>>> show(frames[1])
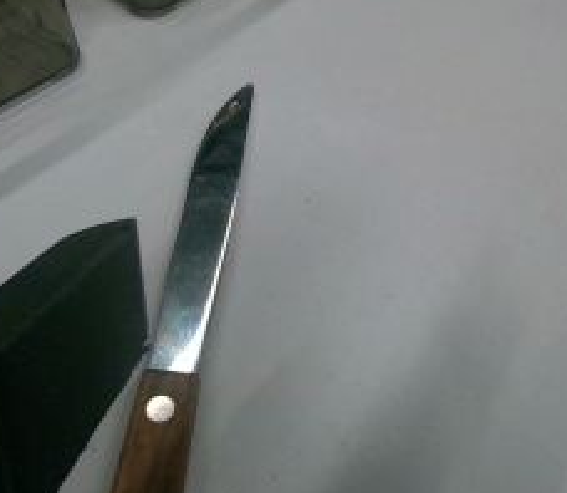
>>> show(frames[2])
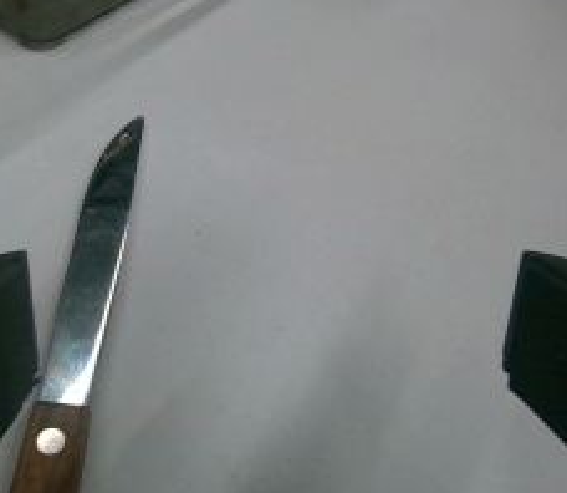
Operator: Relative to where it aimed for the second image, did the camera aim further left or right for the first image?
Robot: Left
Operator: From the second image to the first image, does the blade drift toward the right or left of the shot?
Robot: Right
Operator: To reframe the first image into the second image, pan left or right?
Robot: Right
